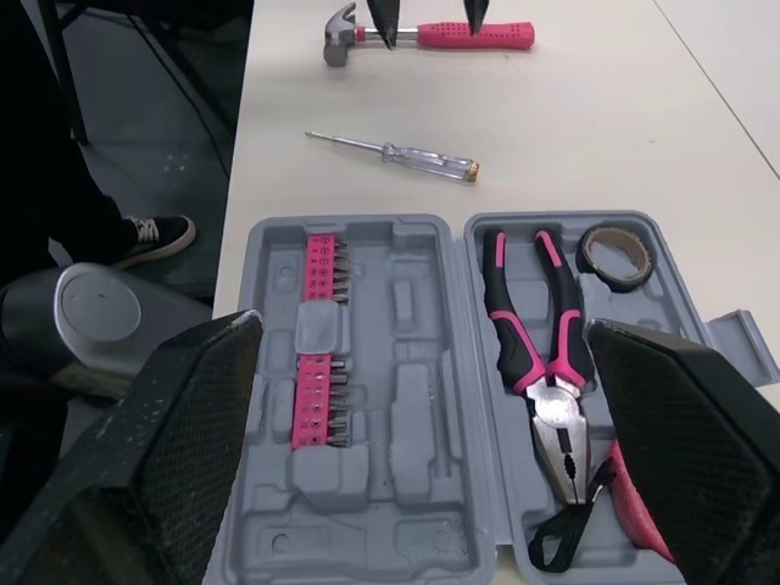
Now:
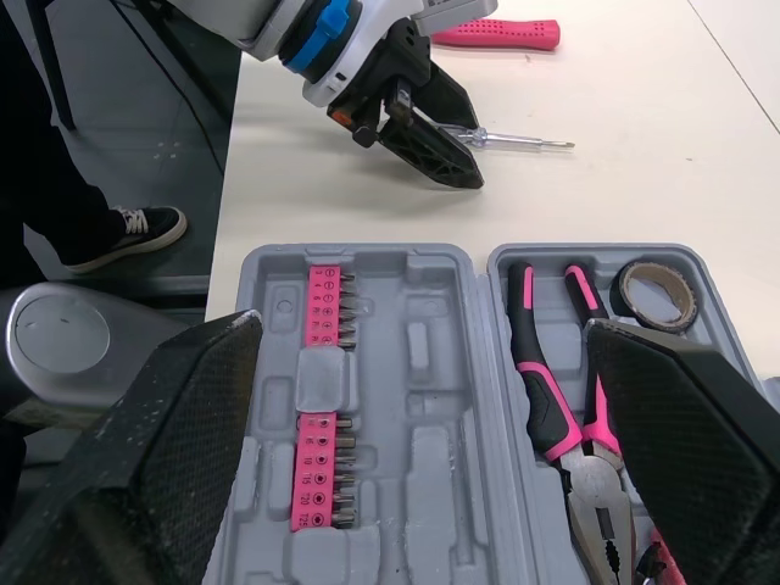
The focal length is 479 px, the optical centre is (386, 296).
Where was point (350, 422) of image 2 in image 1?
[343, 363]
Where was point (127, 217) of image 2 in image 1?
[139, 226]
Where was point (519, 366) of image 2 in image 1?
[492, 314]
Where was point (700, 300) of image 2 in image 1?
[654, 258]
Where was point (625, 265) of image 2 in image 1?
[588, 229]
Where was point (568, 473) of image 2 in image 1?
[533, 401]
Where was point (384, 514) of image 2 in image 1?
[373, 438]
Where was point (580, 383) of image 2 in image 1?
[547, 330]
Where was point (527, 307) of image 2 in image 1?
[498, 266]
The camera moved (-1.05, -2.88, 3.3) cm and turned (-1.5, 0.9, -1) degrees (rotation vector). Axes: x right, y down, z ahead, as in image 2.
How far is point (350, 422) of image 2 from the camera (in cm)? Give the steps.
Same point in image 1: (343, 363)
Lens distortion: small
Corrected for the turn = (343, 363) rotated by (1.5, -0.9, 1) degrees = (335, 350)
Disparity in y = 350 - 422 = -72 px
Pixels from centre = 350 - 296 = 54 px
Depth = (focal length * move down - pixels from centre * move ahead) / disparity = (479 * (-2.88) - 54 * 3.3) / (-72) = (-1379.52 - 178.2) / (-72) = -1557.72 / (-72) = 21.6 cm
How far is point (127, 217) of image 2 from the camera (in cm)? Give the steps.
Same point in image 1: (139, 226)
Lens distortion: small
Corrected for the turn = (139, 226) rotated by (1.5, -0.9, 1) degrees = (130, 208)
Disparity in y = 208 - 217 = -9 px, too small to triangulate
Depth ~ 109.3 cm
